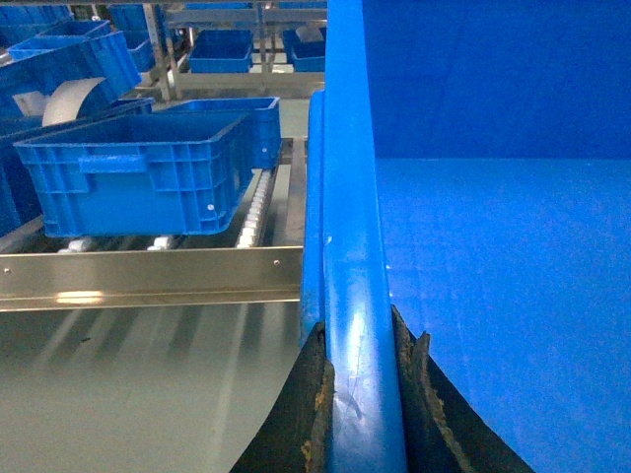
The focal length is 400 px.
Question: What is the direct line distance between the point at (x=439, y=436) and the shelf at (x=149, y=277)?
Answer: roughly 664 mm

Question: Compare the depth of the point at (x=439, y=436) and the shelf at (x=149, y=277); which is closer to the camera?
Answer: the point at (x=439, y=436)

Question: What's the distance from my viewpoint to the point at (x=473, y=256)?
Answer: roughly 280 mm

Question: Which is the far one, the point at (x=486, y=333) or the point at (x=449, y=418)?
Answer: the point at (x=486, y=333)

